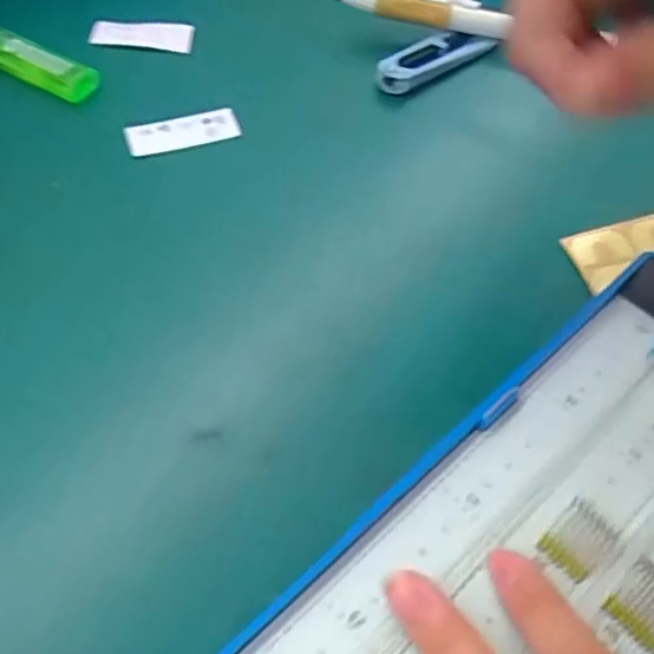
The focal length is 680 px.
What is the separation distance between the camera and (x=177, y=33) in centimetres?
33.8

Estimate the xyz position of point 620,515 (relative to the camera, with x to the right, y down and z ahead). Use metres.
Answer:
(0.090, 0.058, 0.209)

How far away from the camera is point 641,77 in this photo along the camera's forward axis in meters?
0.164

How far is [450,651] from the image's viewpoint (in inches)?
6.89

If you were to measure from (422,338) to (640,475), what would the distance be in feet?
1.079

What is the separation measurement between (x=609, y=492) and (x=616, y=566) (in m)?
0.023

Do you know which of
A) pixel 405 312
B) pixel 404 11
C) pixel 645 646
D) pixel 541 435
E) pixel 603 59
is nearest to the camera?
pixel 603 59

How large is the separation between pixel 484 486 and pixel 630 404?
2.42 inches

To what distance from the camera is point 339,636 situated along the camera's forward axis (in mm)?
188

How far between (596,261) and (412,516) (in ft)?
0.438

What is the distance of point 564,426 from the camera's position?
0.227 meters

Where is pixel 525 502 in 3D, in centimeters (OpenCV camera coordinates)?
(6.2, 5.4, 21.1)

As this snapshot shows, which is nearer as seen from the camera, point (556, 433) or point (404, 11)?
point (556, 433)

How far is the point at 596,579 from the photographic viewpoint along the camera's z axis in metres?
0.198

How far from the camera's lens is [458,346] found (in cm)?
53.5

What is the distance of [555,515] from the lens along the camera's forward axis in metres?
0.209

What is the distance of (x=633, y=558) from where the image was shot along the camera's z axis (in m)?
0.201

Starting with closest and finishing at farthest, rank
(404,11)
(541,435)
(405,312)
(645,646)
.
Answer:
(645,646) → (541,435) → (404,11) → (405,312)

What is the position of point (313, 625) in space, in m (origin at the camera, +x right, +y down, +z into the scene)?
(-0.004, 0.083, 0.190)

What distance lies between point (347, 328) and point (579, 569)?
37.9 centimetres

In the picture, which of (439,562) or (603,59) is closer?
(603,59)

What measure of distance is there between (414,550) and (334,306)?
1.220ft

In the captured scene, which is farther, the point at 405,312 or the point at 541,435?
the point at 405,312
